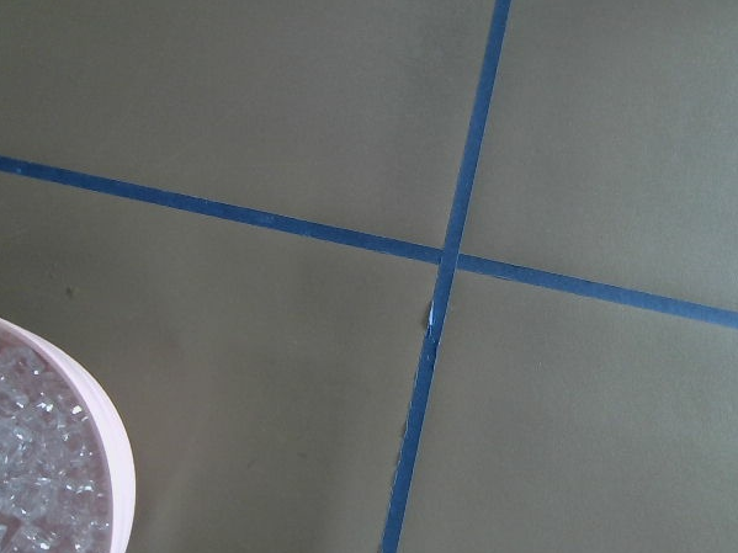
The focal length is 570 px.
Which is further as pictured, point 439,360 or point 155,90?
point 155,90

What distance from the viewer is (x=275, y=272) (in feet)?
1.205

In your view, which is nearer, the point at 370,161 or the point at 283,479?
the point at 283,479

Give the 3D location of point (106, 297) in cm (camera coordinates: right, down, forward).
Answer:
(-16.9, 1.3, 36.6)

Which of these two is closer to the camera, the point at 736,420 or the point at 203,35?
the point at 736,420

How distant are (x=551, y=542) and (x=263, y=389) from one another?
19.9cm

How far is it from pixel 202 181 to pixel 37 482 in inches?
7.86

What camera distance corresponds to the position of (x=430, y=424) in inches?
13.92

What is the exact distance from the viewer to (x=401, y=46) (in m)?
0.387

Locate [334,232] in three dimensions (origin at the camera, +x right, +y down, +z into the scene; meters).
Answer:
(-0.022, -0.029, 0.370)

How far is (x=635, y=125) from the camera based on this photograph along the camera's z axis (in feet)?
1.240

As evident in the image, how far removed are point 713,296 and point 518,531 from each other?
0.193 meters

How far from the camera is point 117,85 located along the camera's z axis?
38.6 centimetres

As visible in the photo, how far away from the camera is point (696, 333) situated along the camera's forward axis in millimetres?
360

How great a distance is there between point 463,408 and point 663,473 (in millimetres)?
128

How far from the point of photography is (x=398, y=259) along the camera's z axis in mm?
368

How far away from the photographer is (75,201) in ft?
1.231

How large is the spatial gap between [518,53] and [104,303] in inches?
12.56

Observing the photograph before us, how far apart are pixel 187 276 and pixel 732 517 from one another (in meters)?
0.370

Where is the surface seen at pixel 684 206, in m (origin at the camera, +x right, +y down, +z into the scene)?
(0.205, -0.046, 0.371)

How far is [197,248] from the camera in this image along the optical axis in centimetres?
37.0
